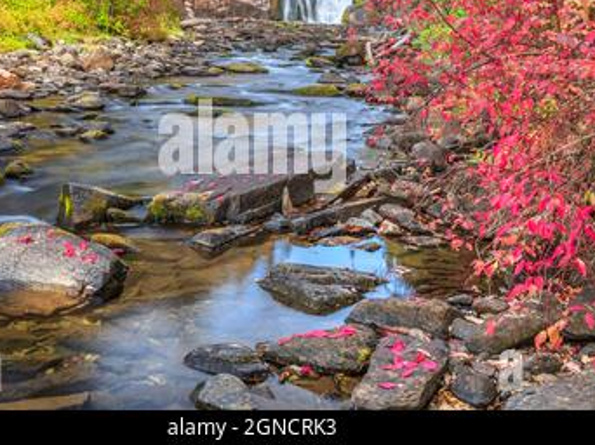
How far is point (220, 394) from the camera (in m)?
4.148
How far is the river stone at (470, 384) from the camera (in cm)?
421.5
